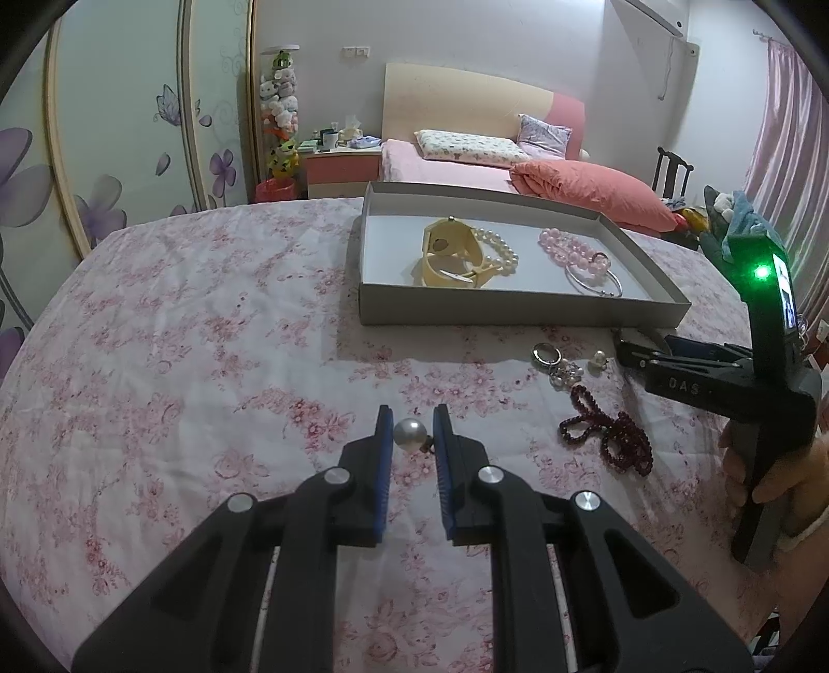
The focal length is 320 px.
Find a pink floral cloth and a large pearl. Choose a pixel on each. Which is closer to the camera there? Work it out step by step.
Pink floral cloth: pixel (205, 361), depth ≈ 18.2 cm
Large pearl: pixel (410, 433), depth ≈ 11.7 cm
Compare the depths: 11.7 < 18.2
Closer: large pearl
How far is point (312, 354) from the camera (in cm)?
19.7
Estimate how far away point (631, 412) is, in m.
0.18
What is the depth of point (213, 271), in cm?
25.3
